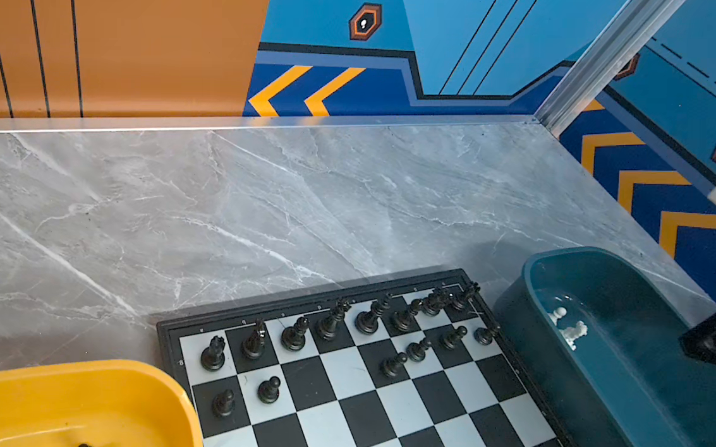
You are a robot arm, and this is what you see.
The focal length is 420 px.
In the real scene, pixel (604, 365) and pixel (163, 31) are separated by 55.9 centimeters, point to point.
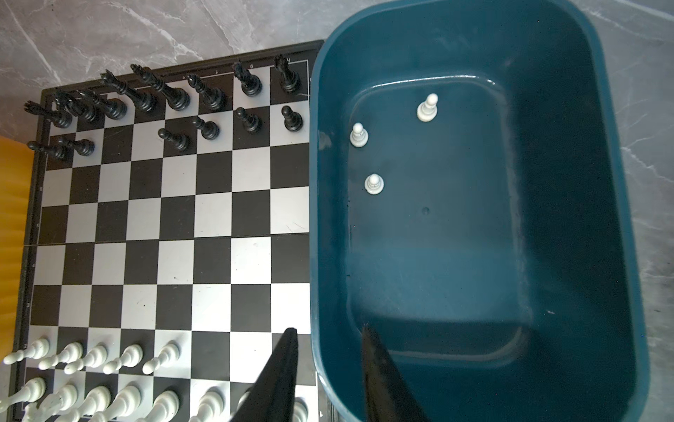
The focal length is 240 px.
In the real scene, pixel (83, 301) and the teal tray at (568, 219) are separated by 39.3 centimeters, point to point.
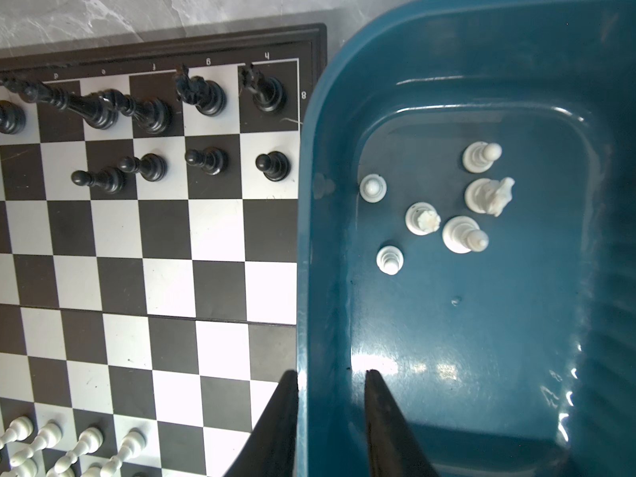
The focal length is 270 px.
In the real scene, pixel (243, 17) and pixel (630, 248) are separated by 24.6 centimeters, point to point.
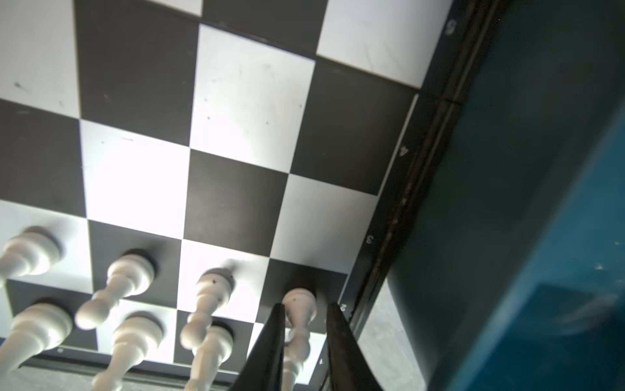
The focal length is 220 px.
In the real scene, pixel (289, 357) and the standing white pawn at (299, 300) are separated by 1.9 centimeters, point to point.
